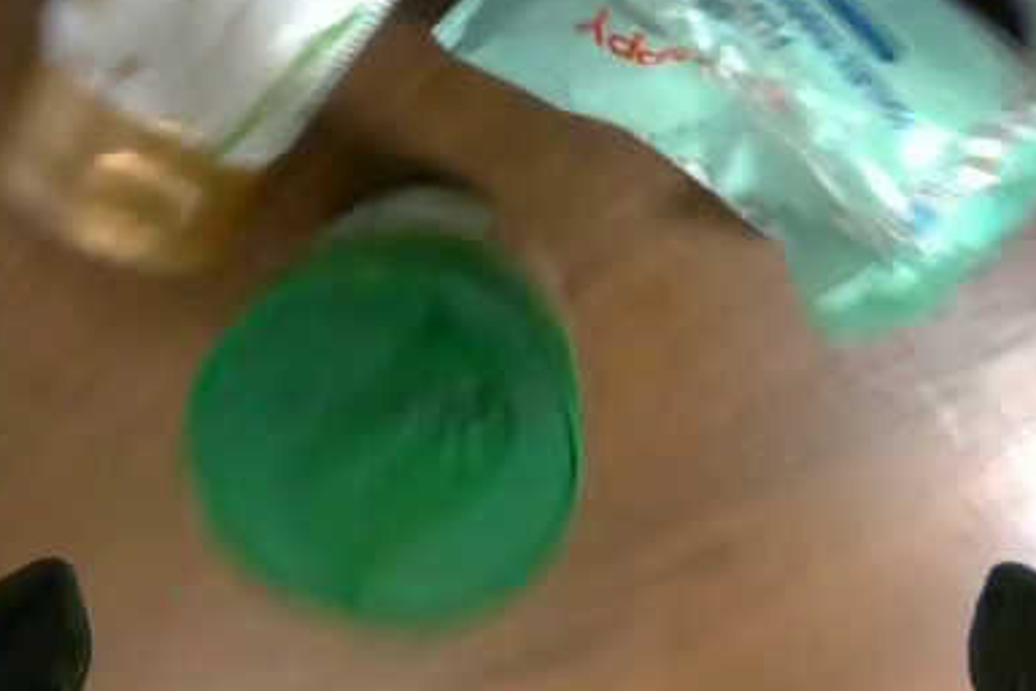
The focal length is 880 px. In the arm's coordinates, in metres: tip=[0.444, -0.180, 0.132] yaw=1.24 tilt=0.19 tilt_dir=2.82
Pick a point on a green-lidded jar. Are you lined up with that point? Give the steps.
Green-lidded jar: pixel (384, 398)
Going straight down, the gripper lands at: (519, 446)
Offset right in the image ≈ -0.021 m
Offset up in the image ≈ 0.008 m
Image right, in the arm's axes = (cos(yaw), sin(yaw)) = (cos(1.24), sin(1.24)) = (0.325, 0.946)
Image up, in the arm's axes = (-sin(yaw), cos(yaw)) = (-0.946, 0.325)
Move = offset right × image right + offset up × image up = -0.021 × (0.325, 0.946) + 0.008 × (-0.946, 0.325) = (-0.014, -0.017) m
New position = tip + move = (0.444, -0.180) + (-0.014, -0.017) = (0.430, -0.197) m
Length of the move = √((-0.014)² + (-0.017)²) = 0.022 m
Lined up (within 0.02 m)? 0.022 ≥ 0.02, so no
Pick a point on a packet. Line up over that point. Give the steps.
Packet: pixel (702, 12)
Going straight down, the gripper lands at: (519, 446)
Offset right in the image ≈ 0.034 m
Offset up in the image ≈ 0.069 m
Image right, in the arm's axes = (cos(yaw), sin(yaw)) = (cos(1.24), sin(1.24)) = (0.325, 0.946)
Image up, in the arm's axes = (-sin(yaw), cos(yaw)) = (-0.946, 0.325)
Move = offset right × image right + offset up × image up = 0.034 × (0.325, 0.946) + 0.069 × (-0.946, 0.325) = (-0.054, 0.055) m
New position = tip + move = (0.444, -0.180) + (-0.054, 0.055) = (0.390, -0.125) m
Length of the move = √((-0.054)² + 0.055²) = 0.077 m
Lined up already (within 0.02 m)? 0.077 ≥ 0.02, so no
